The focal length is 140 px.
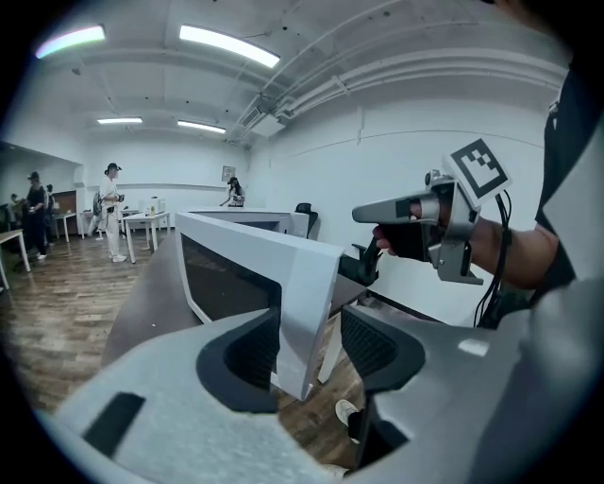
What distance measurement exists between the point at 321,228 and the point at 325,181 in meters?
0.774

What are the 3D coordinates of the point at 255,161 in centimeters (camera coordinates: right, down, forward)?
(-164.4, -257.8, 416.8)

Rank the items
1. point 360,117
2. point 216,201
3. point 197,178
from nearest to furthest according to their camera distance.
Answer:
point 360,117 → point 197,178 → point 216,201

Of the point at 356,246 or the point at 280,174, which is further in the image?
the point at 280,174

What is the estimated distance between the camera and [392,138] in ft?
4.614

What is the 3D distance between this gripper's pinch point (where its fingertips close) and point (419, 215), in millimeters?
141

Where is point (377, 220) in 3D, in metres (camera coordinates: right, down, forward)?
(0.086, -0.023, 0.158)

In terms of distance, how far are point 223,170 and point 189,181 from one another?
1.167m

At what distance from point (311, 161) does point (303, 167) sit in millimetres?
235

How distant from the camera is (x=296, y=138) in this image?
2.674m

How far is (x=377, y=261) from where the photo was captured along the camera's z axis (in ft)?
4.522

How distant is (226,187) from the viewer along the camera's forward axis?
14.324 feet

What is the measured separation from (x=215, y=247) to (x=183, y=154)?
5336 mm

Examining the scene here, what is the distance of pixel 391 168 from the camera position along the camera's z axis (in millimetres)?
1484

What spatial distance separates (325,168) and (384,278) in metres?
1.892

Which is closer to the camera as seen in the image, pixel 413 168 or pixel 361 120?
pixel 413 168

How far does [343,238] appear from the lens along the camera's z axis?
2064 millimetres

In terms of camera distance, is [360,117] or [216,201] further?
[216,201]

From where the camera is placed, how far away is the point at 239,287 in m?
0.148

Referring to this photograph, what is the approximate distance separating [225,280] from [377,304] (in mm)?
1888

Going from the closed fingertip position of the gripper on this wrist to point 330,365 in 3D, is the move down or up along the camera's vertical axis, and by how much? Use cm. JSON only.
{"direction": "down", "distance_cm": 65.9}

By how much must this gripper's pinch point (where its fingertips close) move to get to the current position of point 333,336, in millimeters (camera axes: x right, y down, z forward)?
(126, 409, 494)

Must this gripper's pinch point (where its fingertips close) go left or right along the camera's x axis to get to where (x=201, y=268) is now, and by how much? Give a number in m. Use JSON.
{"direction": "left", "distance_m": 0.175}

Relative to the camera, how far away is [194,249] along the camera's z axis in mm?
198

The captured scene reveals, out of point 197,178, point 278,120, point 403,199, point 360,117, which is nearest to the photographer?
point 403,199

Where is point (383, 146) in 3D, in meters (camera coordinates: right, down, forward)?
(0.999, -1.194, 1.503)

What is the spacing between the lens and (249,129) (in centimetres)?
286.9
